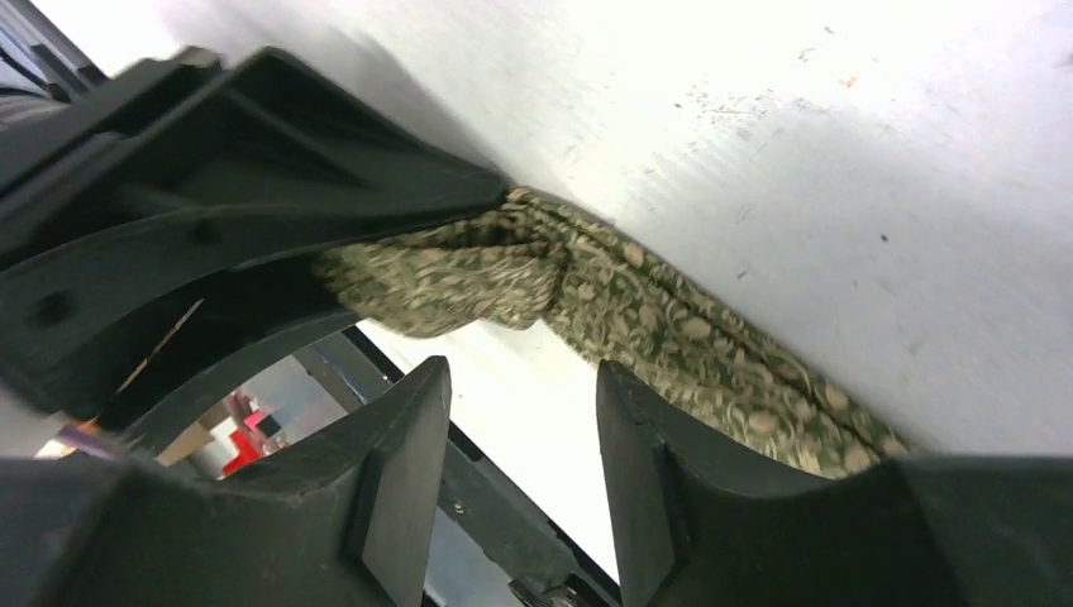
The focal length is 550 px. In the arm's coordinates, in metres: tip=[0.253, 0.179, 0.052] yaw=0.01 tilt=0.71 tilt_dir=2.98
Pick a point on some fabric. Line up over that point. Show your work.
Fabric: pixel (519, 266)
Going straight down, the gripper lands at: (589, 307)
Offset right in the picture ≈ -0.019 m
Offset up in the picture ≈ 0.012 m
Picture right, in the arm's axes = (cos(yaw), sin(yaw)) = (cos(0.01), sin(0.01)) = (1.000, 0.010)
Picture up, in the arm's axes = (-sin(yaw), cos(yaw)) = (-0.010, 1.000)
Move = offset right × picture right + offset up × picture up = -0.019 × (1.000, 0.010) + 0.012 × (-0.010, 1.000) = (-0.019, 0.012) m
Goal = tip + move = (0.253, 0.179) + (-0.019, 0.012) = (0.234, 0.191) m
Length of the move = √((-0.019)² + 0.012²) = 0.022 m
Lined up to begin with (within 0.02 m)? 0.022 ≥ 0.02, so no
